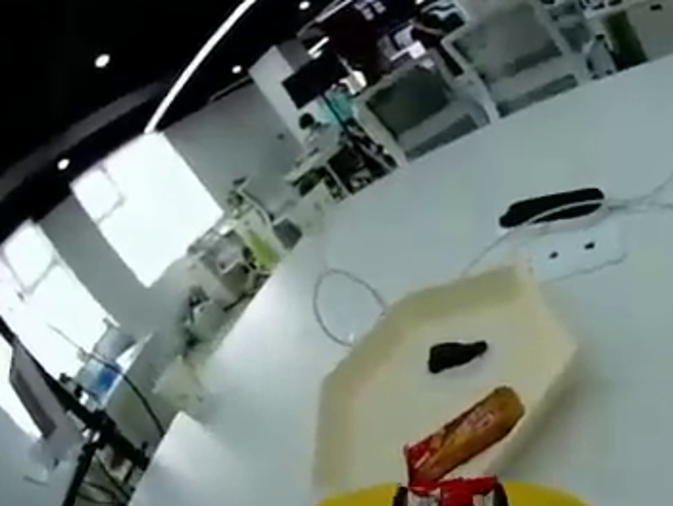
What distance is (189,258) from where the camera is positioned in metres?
4.603

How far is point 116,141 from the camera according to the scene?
470.6 cm

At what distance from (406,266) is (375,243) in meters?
0.148

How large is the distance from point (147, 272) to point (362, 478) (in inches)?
196.37

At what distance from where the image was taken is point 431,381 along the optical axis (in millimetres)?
288

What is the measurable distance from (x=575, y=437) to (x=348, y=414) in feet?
0.619

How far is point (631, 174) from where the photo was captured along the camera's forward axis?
1.072 feet

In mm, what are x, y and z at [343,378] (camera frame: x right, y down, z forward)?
(3, 107, 341)

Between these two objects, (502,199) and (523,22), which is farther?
(523,22)

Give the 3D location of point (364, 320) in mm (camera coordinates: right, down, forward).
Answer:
(31, 76, 459)

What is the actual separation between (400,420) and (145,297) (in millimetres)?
4887

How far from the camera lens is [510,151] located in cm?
60.4

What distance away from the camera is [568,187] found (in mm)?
392

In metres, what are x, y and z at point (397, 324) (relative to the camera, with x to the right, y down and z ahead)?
(0.053, 0.063, 0.355)

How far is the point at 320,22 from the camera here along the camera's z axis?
2.405 m

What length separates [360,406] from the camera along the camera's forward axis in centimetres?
32.2

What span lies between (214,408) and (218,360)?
0.597ft

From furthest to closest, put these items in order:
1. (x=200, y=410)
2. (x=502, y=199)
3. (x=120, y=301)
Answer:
(x=120, y=301), (x=200, y=410), (x=502, y=199)

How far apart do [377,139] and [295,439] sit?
173.3cm

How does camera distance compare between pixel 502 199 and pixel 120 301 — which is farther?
pixel 120 301

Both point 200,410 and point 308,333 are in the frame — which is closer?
point 308,333

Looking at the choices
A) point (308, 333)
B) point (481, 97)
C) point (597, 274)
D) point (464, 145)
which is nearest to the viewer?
point (597, 274)

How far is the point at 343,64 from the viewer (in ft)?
11.737
